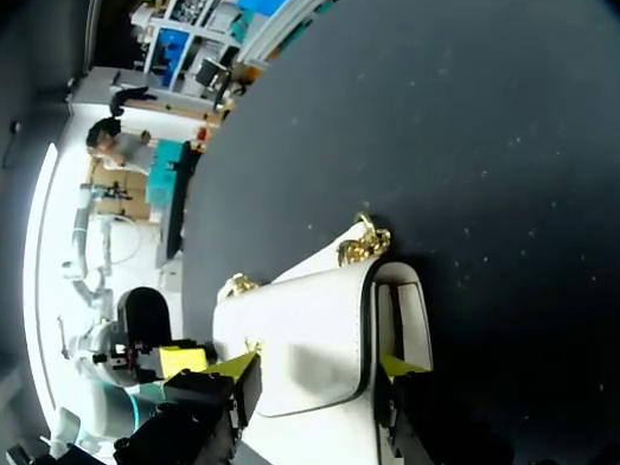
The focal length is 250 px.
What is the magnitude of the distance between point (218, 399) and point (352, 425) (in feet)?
0.172

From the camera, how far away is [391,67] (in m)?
0.155

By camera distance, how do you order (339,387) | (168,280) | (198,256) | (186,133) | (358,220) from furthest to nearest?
(186,133) > (168,280) > (198,256) > (358,220) > (339,387)

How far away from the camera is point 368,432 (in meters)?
0.070

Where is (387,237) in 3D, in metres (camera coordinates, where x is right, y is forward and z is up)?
(0.044, 0.140, -0.003)

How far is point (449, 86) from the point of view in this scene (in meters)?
0.117

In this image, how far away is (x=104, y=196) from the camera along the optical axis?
110.4cm

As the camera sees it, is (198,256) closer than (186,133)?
Yes

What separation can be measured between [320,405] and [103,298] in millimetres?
1832

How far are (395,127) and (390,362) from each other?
139 millimetres

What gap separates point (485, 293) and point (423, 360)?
0.042m

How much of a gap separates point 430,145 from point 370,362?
0.389 ft

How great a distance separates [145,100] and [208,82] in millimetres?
1535

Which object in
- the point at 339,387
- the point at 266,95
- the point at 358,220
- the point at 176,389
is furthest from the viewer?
the point at 266,95

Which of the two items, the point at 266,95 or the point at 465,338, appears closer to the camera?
the point at 465,338

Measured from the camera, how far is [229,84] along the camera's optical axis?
5.484 ft

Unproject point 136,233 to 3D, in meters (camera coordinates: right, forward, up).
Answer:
(-1.859, 2.243, 0.044)

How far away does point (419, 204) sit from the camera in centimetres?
13.0

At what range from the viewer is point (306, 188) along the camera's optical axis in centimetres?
21.8

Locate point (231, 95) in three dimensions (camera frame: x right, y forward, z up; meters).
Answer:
(-0.633, 1.769, 1.134)

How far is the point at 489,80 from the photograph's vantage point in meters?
0.096

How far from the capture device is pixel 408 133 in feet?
0.460

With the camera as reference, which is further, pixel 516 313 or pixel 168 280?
pixel 168 280
